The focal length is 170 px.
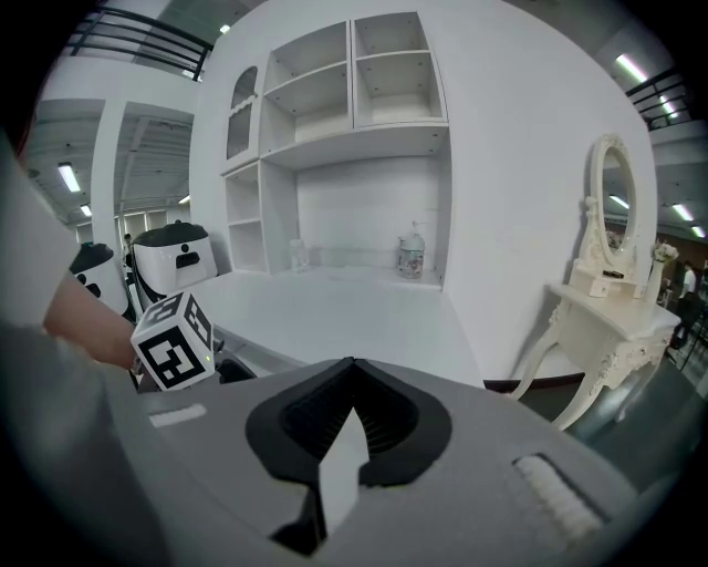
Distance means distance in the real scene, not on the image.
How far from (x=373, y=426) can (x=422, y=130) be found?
24.27 inches

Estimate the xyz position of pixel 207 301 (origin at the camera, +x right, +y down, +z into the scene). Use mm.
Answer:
(-488, 77, 447)

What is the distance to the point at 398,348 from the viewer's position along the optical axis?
0.914ft

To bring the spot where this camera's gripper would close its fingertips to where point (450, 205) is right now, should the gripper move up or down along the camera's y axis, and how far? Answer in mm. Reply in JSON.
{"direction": "up", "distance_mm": 258}

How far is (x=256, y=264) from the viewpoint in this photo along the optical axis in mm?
848

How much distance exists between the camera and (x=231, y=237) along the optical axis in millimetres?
697

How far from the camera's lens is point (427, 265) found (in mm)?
689

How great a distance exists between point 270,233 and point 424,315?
2.136ft

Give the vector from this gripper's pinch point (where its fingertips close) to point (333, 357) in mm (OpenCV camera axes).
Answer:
(-28, 79, 157)

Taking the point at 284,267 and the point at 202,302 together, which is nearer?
the point at 202,302

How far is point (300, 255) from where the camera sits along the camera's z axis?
27.55 inches

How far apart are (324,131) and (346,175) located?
258mm

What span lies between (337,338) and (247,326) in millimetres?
218

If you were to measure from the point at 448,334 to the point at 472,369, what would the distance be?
0.093 m

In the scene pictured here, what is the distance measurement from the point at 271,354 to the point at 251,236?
773mm

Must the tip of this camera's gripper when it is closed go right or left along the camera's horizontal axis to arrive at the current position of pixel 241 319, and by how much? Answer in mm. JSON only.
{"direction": "left", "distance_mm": 274}

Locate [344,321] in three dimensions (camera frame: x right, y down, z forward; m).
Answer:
(-0.022, 0.097, 0.367)

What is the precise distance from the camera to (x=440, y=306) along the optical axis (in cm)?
41.2

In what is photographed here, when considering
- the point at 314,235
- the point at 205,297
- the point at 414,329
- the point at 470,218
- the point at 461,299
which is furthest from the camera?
the point at 314,235

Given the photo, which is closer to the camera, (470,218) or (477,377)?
(477,377)

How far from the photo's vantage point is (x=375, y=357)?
10.29 inches

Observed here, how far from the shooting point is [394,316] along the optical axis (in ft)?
1.248

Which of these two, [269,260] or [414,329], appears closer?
[414,329]

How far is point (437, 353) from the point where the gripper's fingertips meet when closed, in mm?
226

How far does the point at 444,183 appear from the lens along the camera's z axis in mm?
473

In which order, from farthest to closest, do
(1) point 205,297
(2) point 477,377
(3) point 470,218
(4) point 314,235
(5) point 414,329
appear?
1. (4) point 314,235
2. (3) point 470,218
3. (1) point 205,297
4. (5) point 414,329
5. (2) point 477,377

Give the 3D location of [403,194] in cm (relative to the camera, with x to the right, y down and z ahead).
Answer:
(20.1, -34.8, 63.2)
